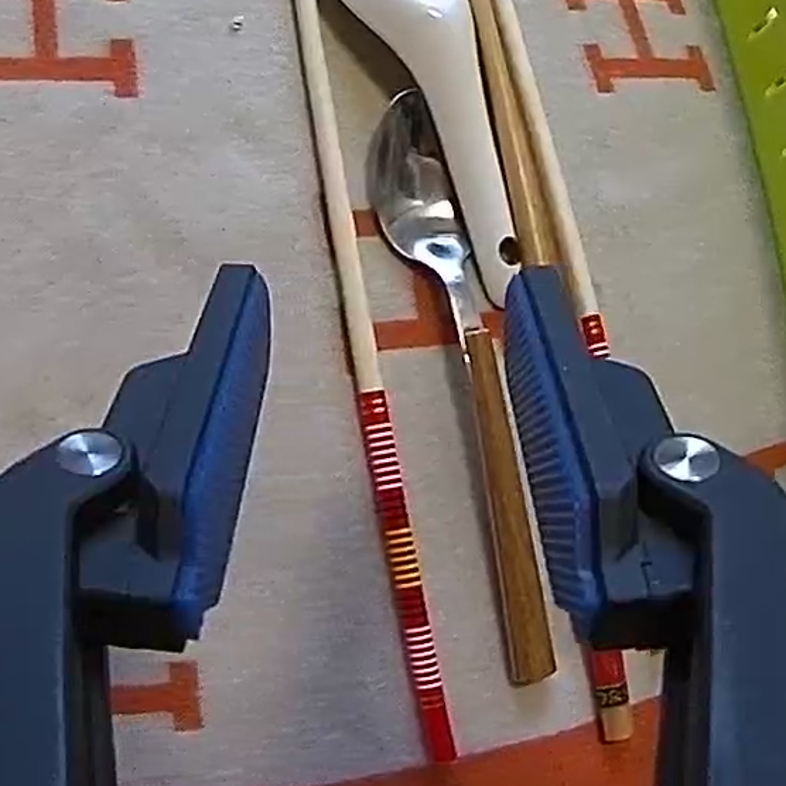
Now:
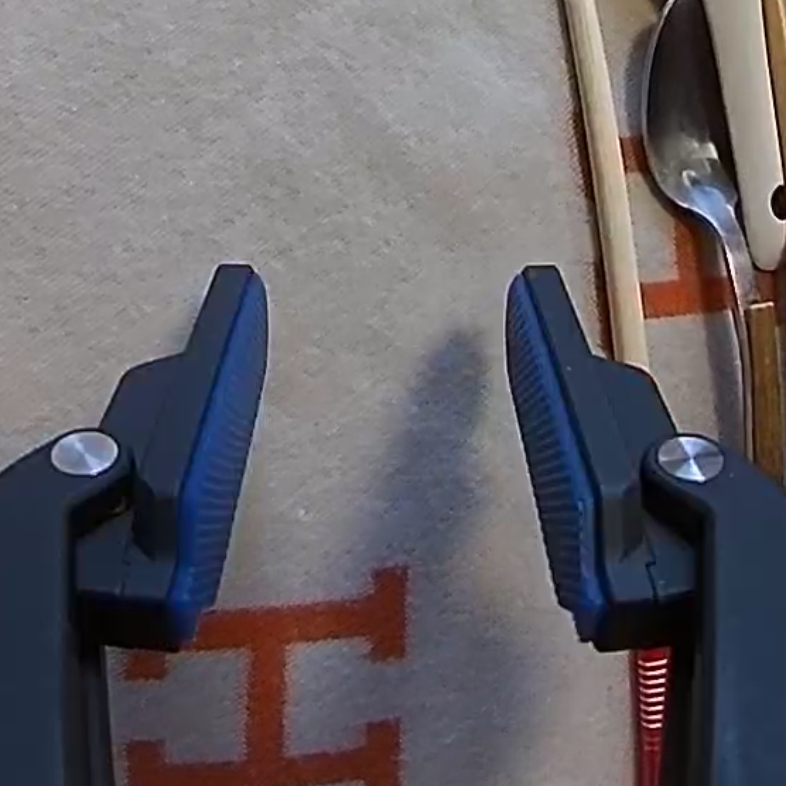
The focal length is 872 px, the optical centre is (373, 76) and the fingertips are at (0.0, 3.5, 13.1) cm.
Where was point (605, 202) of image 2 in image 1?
[341, 261]
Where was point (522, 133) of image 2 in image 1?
[273, 213]
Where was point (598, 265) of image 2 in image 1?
[340, 309]
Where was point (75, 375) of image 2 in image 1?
out of view
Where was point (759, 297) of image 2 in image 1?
[484, 329]
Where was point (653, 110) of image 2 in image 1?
[382, 188]
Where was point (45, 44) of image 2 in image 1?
out of view
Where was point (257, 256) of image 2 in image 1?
[72, 305]
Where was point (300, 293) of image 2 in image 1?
[101, 333]
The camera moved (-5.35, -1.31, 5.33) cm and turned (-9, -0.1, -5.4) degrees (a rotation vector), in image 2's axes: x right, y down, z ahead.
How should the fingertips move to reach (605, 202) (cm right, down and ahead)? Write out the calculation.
Same point in image 1: (341, 261)
Lens distortion: small
Corrected for the turn = (341, 261) rotated by (9, 0.1, 5.4) degrees = (333, 118)
Parallax in x = 333 - 605 = -272 px
Pixels from centre = 333 - 373 = -40 px
Depth = (focal length * move right - pixels from centre * move ahead) / parallax = (872 * (-5.35) - (-40) * 5.33) / (-272) = (-4665.2 - (-213.2)) / (-272) = -4452 / (-272) = 16.4 cm
Right of the camera: about 4.5 cm
Down from the camera: about 2.5 cm
From the fingertips = (right, down, depth) - fingertips = (4.5, 2.5, 16.4) - (0.0, 3.5, 13.1) = (4.5, -1.0, 3.3) cm
Between the fingers? no
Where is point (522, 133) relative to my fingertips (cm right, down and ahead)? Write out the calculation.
Same point in image 1: (273, 213)
Lens distortion: small
Corrected for the turn = (273, 213) rotated by (9, 0.1, 5.4) degrees = (270, 65)
Parallax in x = 270 - 522 = -252 px
Pixels from centre = 270 - 373 = -103 px
Depth = (focal length * move right - pixels from centre * move ahead) / parallax = (872 * (-5.35) - (-103) * 5.33) / (-252) = (-4665.2 - (-548.99)) / (-252) = -4116.21 / (-252) = 16.3 cm
Right of the camera = (x - centre x) * depth / focal length = (522 - 373) * 16.3 / 872 = 2.8 cm
Down from the camera = (y - centre y) * depth / focal length = (133 - 76) * 16.3 / 872 = 1.1 cm
From the fingertips = (right, down, depth) - fingertips = (2.8, 1.1, 16.3) - (0.0, 3.5, 13.1) = (2.8, -2.4, 3.2) cm
Between the fingers? no
